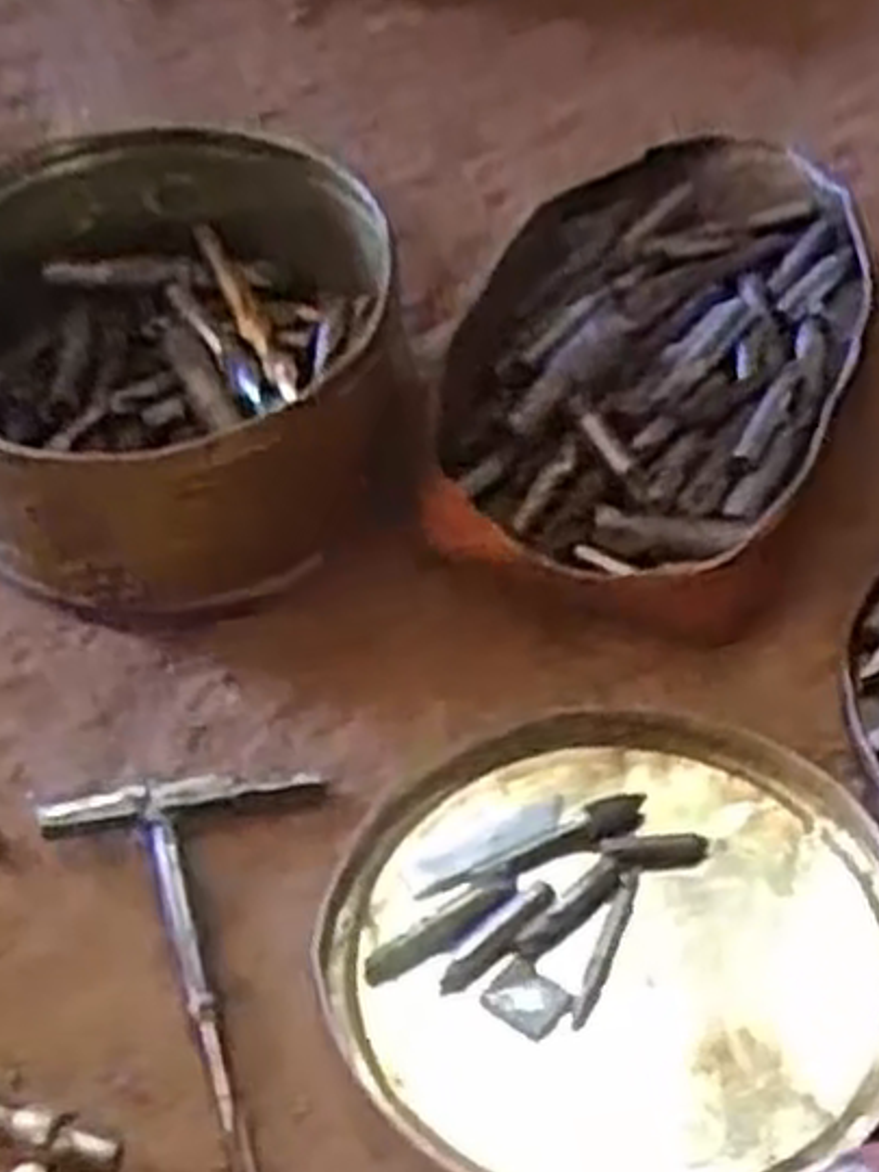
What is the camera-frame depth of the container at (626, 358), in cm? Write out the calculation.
Edge pixels: (665, 142), (662, 579)
Real span across the view ≈ 18.3 cm
Span in pixels = √((665 − 662)² + (579 − 142)²) = 437 px
Focal length ≈ 1630 px
Depth = focal length × real span / span in pixels = 1630 × 18.3 / 437 = 68.3 cm
